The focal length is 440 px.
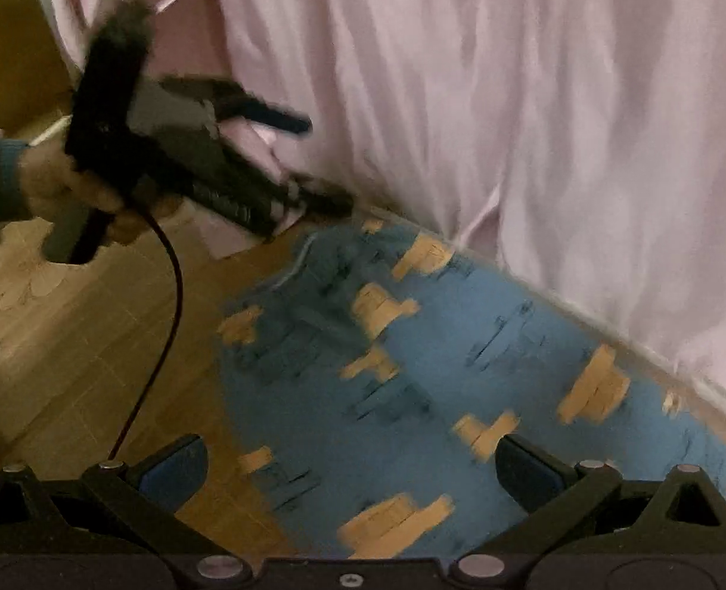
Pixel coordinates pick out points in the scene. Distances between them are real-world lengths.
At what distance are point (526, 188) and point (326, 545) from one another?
0.358 metres

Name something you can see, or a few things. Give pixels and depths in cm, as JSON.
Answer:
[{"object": "wooden floor", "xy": [84, 337], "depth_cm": 51.4}, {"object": "pink curtain", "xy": [585, 98], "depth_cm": 27.9}]

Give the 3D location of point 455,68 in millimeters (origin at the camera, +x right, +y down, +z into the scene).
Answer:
(89, -218, 384)

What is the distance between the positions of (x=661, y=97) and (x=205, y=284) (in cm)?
53.3

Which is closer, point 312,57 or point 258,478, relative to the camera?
point 258,478

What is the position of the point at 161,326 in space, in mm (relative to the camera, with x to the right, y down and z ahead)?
(-249, 37, 510)

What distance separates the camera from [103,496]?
64 millimetres

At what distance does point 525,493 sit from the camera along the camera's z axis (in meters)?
0.100

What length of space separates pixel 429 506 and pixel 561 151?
0.310m

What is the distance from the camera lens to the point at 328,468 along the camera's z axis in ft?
1.213

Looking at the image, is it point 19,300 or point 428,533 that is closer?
point 428,533

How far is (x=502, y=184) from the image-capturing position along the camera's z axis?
0.408m

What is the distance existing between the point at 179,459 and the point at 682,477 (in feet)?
0.379

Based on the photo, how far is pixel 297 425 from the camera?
40.2 cm

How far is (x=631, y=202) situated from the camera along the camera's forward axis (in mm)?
309

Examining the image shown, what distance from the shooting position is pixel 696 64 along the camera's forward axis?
197 millimetres

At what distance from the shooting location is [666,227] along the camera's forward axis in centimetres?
29.8

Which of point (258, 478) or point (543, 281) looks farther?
point (543, 281)
